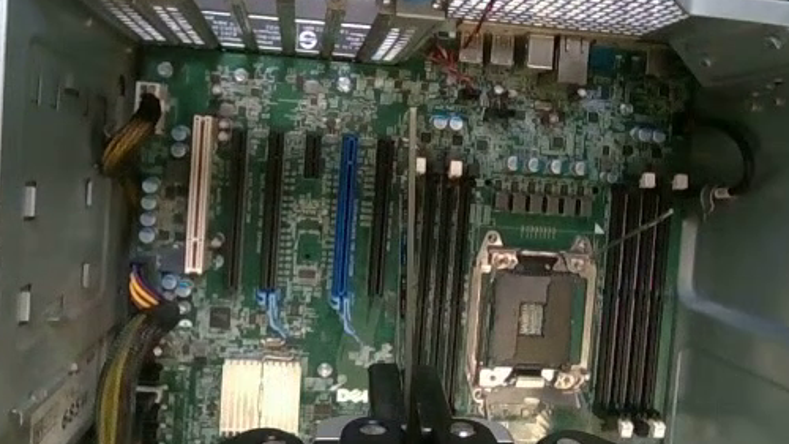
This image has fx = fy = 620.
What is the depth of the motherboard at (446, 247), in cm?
36.6
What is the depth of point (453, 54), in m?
0.354
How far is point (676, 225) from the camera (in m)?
0.377
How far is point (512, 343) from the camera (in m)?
0.368
